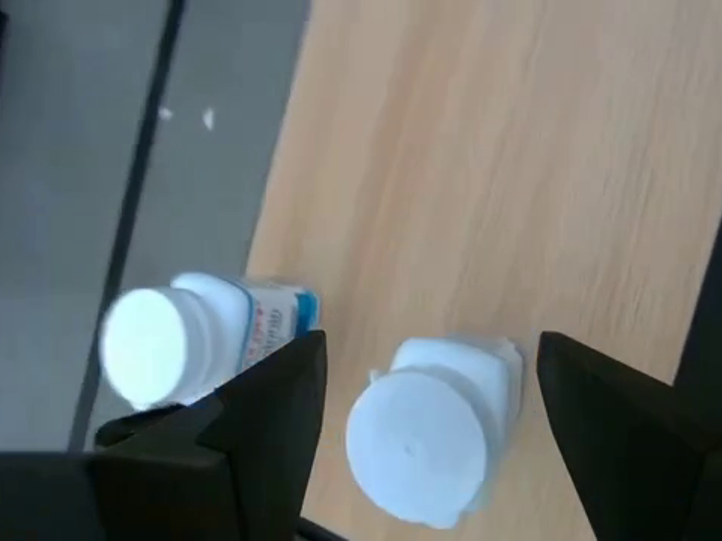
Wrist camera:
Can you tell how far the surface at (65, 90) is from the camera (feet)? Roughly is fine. 6 feet.
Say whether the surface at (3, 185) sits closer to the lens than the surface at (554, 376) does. Nope.
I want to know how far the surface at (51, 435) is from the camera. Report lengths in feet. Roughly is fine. 5 feet.
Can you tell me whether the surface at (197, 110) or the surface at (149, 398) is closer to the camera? The surface at (149, 398).
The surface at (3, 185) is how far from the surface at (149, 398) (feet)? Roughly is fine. 7 feet.
